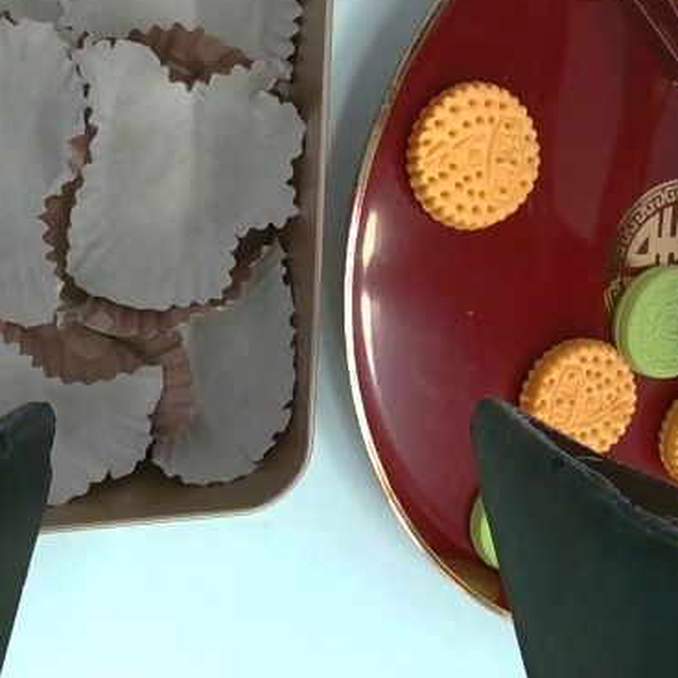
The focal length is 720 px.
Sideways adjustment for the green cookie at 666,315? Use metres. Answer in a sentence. Taken left-right from the claw, the green cookie at 666,315 is located 0.156 metres to the right.
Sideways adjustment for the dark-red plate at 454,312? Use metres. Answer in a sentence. Taken left-right from the claw, the dark-red plate at 454,312 is located 0.069 metres to the right.
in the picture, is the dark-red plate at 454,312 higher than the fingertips Yes.
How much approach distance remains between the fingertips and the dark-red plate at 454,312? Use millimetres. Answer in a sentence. The remaining forward travel before the fingers are even with the dark-red plate at 454,312 is 90 millimetres.
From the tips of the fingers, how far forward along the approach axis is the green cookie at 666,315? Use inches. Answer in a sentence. Along where the gripper points, the separation between its tips and the green cookie at 666,315 is 3.9 inches.
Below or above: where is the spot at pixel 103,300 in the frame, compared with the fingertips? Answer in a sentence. In the frame, the spot at pixel 103,300 is above the fingertips.
